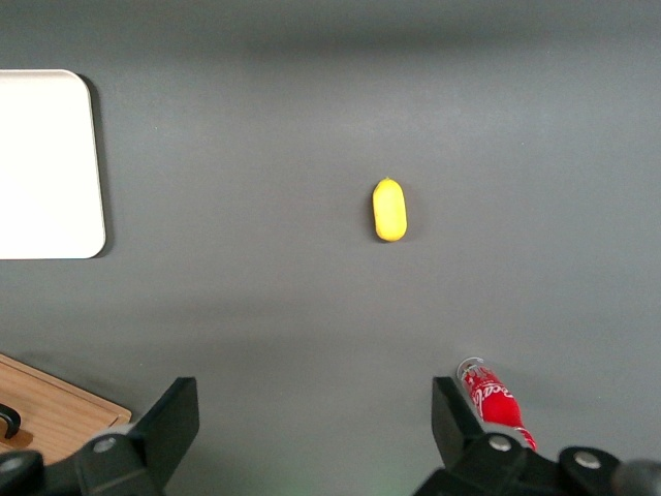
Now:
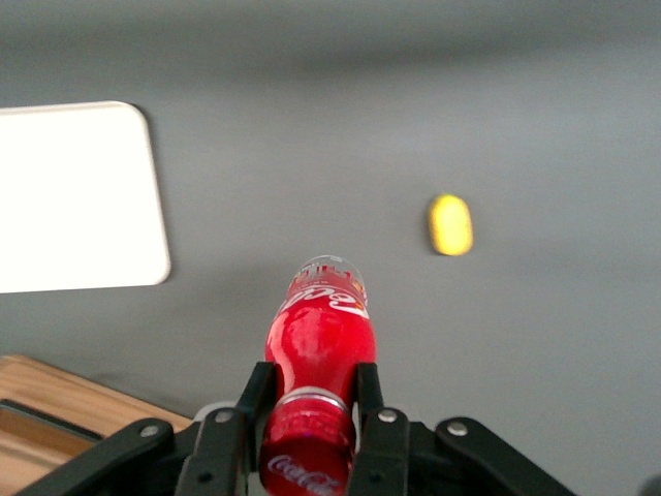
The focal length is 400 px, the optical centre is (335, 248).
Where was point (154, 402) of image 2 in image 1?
[81, 385]
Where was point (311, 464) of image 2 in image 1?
moved
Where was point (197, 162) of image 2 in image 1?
[140, 136]
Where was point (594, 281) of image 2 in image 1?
[533, 277]
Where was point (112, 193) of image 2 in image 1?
[52, 163]
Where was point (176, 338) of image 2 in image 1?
[108, 316]
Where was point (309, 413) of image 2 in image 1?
moved
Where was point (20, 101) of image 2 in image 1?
out of view
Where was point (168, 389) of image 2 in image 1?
[97, 371]
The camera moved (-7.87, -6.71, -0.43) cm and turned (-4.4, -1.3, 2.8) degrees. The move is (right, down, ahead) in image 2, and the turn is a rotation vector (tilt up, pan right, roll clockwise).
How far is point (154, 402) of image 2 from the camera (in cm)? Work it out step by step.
In image 1: (81, 385)
Lens distortion: small
With the camera's turn undone = (81, 385) rotated by (4.4, 1.3, -2.8) degrees = (105, 361)
Parallax in x = 105 - 154 = -49 px
Pixels from centre = 105 - 335 = -230 px
Depth = (focal length · move right - pixels from centre · move ahead) / parallax = (400 · (-7.87) - (-230) · (-0.43)) / (-49) = (-3148 - 98.9) / (-49) = -3246.9 / (-49) = 66.3 cm
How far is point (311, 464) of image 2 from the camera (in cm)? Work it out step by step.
In image 1: it moved, so can't triangulate
Depth by eye ≈ 10.7 cm
